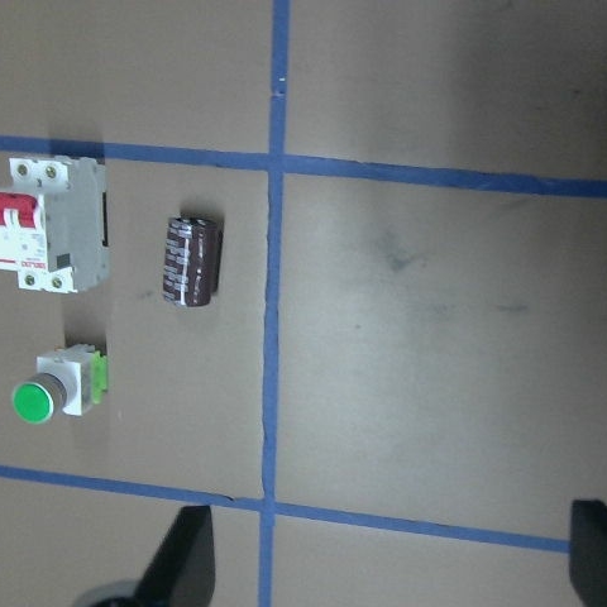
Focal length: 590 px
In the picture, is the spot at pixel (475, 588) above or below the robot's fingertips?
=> Below.
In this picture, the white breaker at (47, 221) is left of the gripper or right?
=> Left.
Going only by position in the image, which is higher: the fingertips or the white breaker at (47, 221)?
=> The white breaker at (47, 221).
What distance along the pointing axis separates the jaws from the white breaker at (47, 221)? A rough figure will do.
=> Approximately 168 millimeters.
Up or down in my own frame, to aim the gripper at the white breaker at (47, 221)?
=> Up.
